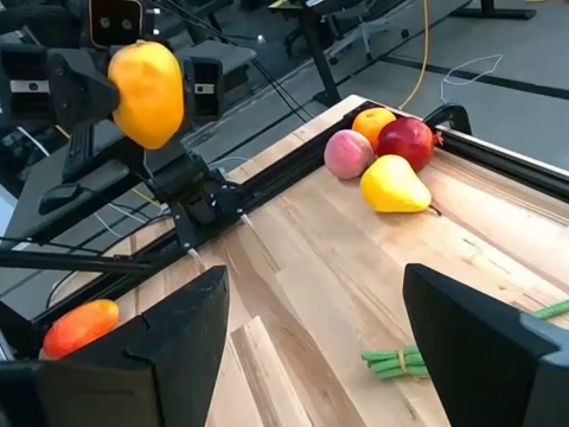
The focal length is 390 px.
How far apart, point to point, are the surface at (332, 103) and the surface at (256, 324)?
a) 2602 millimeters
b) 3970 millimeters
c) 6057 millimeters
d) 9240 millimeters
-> a
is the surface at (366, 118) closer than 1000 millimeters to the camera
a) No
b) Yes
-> b
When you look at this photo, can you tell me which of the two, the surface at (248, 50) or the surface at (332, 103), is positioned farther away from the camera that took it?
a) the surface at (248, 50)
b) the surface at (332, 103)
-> b
